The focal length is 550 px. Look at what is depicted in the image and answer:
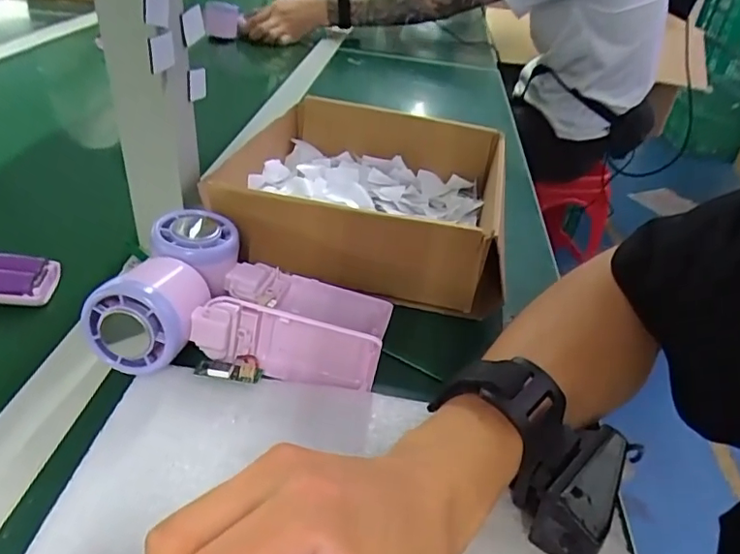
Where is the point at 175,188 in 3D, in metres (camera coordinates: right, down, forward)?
(-0.142, -0.065, 0.400)

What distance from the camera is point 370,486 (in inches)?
7.81

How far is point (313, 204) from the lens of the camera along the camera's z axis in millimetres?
369

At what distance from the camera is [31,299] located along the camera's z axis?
0.368 meters

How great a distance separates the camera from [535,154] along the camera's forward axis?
1.301 meters

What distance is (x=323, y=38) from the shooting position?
1.013 meters

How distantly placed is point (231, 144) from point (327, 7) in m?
0.405

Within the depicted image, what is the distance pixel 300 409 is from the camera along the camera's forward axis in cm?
31.1

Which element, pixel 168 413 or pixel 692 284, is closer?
pixel 692 284

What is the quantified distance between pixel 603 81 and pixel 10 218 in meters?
1.159

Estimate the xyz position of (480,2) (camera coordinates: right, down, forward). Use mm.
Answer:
(223, -552, 1099)

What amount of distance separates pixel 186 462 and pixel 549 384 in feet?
0.609

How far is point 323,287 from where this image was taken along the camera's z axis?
1.259 feet

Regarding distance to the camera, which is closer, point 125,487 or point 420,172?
point 125,487

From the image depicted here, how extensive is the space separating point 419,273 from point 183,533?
0.821 ft

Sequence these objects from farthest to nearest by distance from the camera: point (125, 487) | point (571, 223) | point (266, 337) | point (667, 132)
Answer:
point (667, 132)
point (571, 223)
point (266, 337)
point (125, 487)

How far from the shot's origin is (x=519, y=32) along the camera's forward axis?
133.9 cm

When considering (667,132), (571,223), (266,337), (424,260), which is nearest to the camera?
(266,337)

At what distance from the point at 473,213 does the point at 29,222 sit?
453mm

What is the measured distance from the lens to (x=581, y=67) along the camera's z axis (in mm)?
1208

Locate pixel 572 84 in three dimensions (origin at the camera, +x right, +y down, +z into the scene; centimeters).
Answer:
(44.9, -42.5, 121.0)

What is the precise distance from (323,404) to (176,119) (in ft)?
0.723

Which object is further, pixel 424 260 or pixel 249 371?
pixel 424 260
